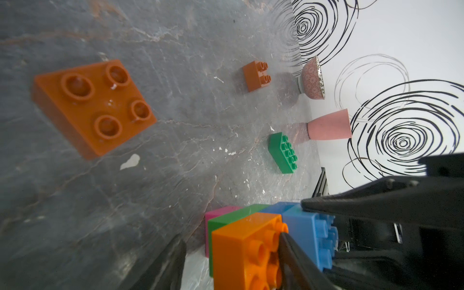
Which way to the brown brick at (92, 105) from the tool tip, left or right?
left
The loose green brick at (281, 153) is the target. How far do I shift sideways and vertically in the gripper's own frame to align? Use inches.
right: 3.0in, then down: 1.2in
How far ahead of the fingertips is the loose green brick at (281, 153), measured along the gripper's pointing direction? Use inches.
5.9in
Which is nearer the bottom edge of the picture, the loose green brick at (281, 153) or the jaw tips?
the jaw tips
